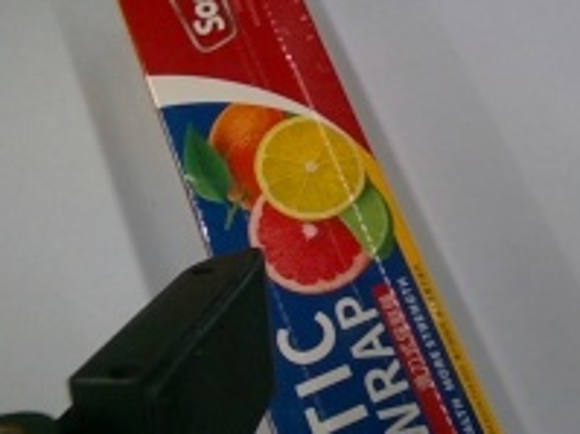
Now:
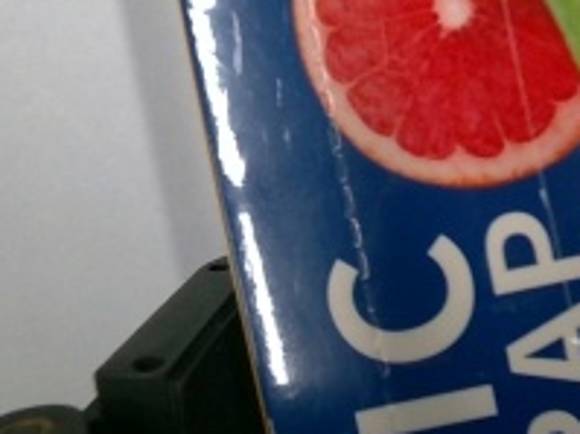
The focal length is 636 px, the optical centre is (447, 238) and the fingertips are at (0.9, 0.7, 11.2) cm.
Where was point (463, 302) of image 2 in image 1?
[331, 335]
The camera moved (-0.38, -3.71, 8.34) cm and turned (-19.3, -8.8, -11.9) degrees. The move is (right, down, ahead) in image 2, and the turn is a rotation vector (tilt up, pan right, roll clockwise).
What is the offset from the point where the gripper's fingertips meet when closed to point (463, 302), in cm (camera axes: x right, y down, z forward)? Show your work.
In image 1: (331, 335)
Lens distortion: small
With the camera's turn undone = (331, 335) rotated by (19.3, 8.8, 11.9) degrees = (434, 104)
Parallax in y = 104 - 302 = -198 px
Pixels from centre = 104 - 238 = -134 px
Depth = (focal length × move down - pixels from centre × move ahead) / parallax = (636 × (-3.71) - (-134) × 8.34) / (-198) = (-2359.56 - (-1117.56)) / (-198) = -1242 / (-198) = 6.3 cm
Right of the camera = (x - centre x) × depth / focal length = (463 - 447) × 6.3 / 636 = 0.2 cm
Down from the camera = (y - centre y) × depth / focal length = (302 - 238) × 6.3 / 636 = 0.6 cm
From the fingertips = (right, down, depth) - fingertips = (0.2, 0.6, 6.3) - (0.9, 0.7, 11.2) = (-0.7, -0.1, -4.9) cm
Is that point where the fingertips would close? maybe
